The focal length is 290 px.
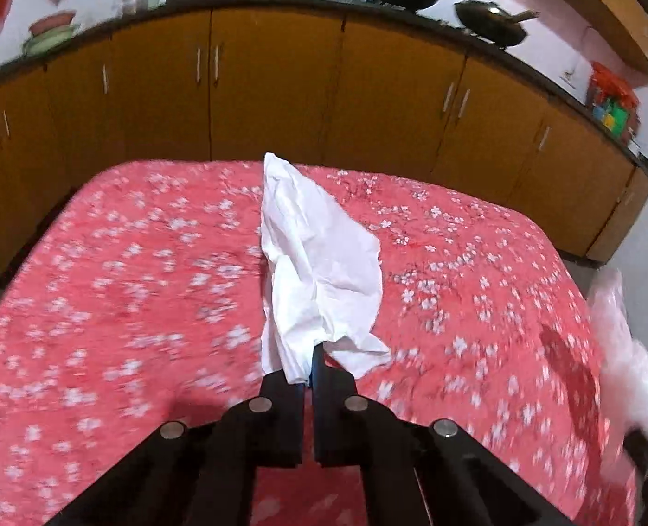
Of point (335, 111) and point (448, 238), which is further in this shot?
point (335, 111)

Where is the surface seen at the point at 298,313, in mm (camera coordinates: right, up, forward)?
(-10, -20, 114)

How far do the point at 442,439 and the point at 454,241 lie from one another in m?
0.194

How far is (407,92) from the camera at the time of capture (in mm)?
721

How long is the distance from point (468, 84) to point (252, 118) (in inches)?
27.00

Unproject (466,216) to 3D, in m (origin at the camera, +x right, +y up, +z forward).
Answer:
(0.142, 0.048, 0.258)

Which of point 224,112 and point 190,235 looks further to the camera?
point 224,112

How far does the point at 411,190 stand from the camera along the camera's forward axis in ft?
0.858

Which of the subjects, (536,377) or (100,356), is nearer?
(100,356)

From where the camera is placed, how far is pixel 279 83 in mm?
708

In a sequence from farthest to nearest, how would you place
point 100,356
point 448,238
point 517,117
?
point 517,117
point 448,238
point 100,356

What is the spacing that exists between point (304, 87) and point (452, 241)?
0.716 meters

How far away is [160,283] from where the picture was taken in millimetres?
150

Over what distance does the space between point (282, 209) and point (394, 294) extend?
0.293ft

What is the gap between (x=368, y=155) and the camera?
2.887ft

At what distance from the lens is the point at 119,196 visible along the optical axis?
0.196 m

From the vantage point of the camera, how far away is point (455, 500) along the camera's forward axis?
41 mm

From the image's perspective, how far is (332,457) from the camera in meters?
0.060

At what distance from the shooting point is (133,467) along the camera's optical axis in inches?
1.64

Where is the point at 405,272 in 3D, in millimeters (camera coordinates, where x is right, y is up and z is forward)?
(56, -6, 189)

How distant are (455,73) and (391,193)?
0.733m

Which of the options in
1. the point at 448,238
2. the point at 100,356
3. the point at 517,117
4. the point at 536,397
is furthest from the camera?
the point at 517,117

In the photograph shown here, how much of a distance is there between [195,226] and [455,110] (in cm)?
88.2
